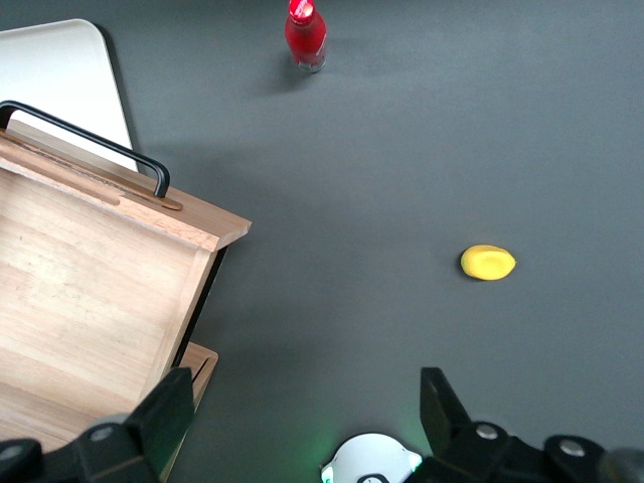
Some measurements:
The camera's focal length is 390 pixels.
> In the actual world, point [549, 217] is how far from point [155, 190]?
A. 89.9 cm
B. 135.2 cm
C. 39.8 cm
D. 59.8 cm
D
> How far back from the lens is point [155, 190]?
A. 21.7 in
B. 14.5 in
B
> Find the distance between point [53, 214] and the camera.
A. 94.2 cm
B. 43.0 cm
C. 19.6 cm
B
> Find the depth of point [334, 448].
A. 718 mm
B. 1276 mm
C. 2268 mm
A
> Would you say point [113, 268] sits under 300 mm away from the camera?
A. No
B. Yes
A
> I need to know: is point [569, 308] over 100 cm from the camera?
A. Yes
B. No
B
